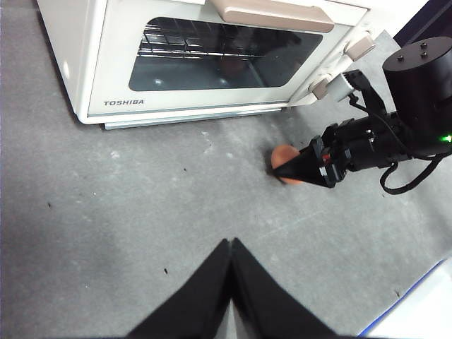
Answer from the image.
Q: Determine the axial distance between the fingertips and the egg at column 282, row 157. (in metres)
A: 0.311m
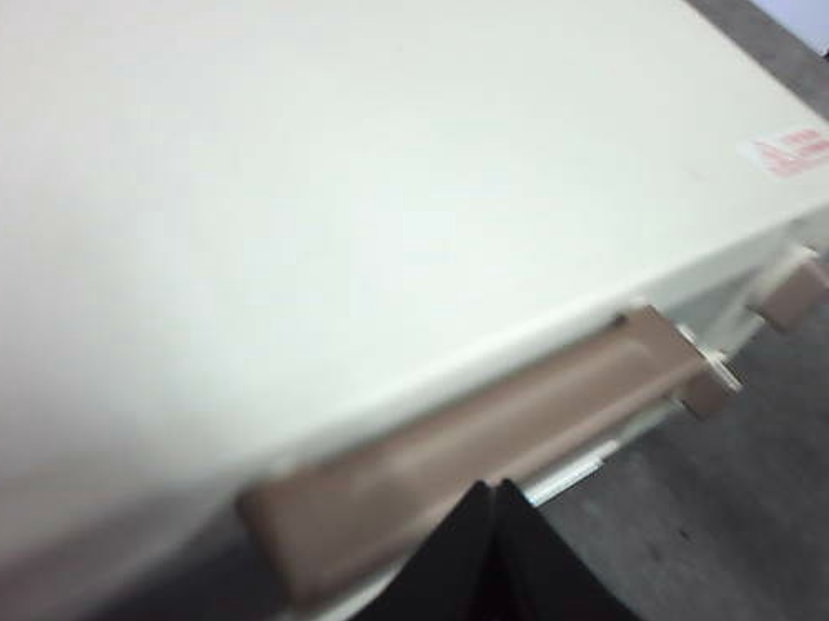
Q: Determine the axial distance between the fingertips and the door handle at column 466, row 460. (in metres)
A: 0.051m
